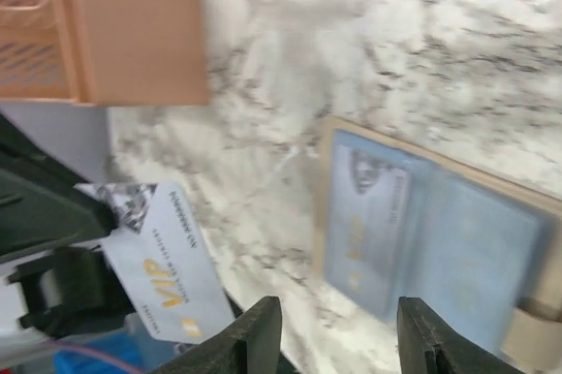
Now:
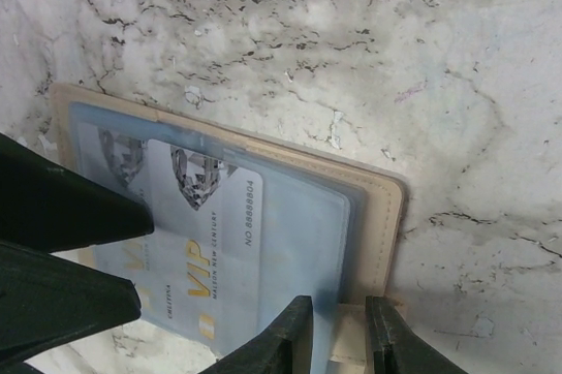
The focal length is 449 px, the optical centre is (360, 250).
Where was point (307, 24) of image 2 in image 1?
[542, 92]
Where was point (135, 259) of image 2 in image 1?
[355, 251]
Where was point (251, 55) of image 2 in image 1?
[489, 110]
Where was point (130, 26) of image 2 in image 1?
[397, 78]
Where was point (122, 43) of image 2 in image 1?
[388, 90]
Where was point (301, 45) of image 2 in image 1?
[533, 108]
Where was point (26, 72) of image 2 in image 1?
[312, 102]
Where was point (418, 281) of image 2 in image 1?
out of view
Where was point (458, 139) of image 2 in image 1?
out of view
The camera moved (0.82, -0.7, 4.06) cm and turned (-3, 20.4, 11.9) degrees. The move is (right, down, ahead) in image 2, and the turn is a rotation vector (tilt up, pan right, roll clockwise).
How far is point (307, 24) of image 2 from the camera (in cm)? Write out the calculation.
In image 1: (542, 92)
Lens distortion: small
Corrected for the turn = (542, 92) rotated by (3, -20.4, -11.9) degrees = (340, 59)
Parallax in y = 59 - 24 = 35 px
Pixels from centre = 59 - 250 = -191 px
Depth = (focal length × move down - pixels from centre × move ahead) / parallax = (449 × (-0.7) - (-191) × 4.06) / 35 = (-314.3 - (-775.46)) / 35 = 461.16 / 35 = 13.2 cm
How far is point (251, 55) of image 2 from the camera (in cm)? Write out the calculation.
In image 1: (489, 110)
Lens distortion: small
Corrected for the turn = (489, 110) rotated by (3, -20.4, -11.9) degrees = (294, 81)
Parallax in x = 294 - 251 = 43 px
Pixels from centre = 294 - 360 = -66 px
Depth = (focal length × move right - pixels from centre × move ahead) / parallax = (449 × 0.82 - (-66) × 4.06) / 43 = (368.18 - (-267.96)) / 43 = 636.14 / 43 = 14.8 cm
